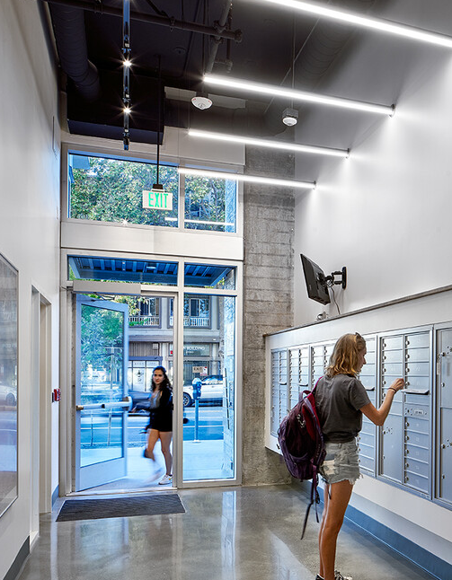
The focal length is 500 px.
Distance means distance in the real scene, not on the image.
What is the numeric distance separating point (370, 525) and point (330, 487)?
150cm

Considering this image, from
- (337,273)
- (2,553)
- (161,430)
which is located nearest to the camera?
(2,553)

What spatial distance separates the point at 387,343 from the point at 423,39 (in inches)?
78.2

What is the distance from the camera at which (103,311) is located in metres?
5.98

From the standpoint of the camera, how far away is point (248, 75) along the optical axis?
5942 millimetres

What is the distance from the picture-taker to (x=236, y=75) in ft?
19.4

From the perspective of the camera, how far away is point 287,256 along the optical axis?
6.29 metres

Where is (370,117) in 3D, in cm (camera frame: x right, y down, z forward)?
(129, -154, 452)

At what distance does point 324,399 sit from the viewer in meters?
2.98

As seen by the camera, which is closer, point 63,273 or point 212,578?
point 212,578

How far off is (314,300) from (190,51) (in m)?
2.97

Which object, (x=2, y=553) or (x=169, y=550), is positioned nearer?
(x=2, y=553)

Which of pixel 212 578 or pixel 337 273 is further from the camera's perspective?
pixel 337 273

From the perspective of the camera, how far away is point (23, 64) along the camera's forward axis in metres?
3.60

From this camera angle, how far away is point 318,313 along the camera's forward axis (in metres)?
5.45

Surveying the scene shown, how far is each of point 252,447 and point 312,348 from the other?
188 cm

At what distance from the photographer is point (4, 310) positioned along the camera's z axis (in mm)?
2934

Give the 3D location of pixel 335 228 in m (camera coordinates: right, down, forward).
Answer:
(1.12, -0.63, 5.16)

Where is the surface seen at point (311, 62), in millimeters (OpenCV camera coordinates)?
(849, -2256, 5060)

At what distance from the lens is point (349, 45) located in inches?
196

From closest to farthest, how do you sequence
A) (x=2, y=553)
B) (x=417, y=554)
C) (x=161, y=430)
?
(x=2, y=553) < (x=417, y=554) < (x=161, y=430)

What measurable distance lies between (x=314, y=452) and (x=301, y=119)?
14.7 feet

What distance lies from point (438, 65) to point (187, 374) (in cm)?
404
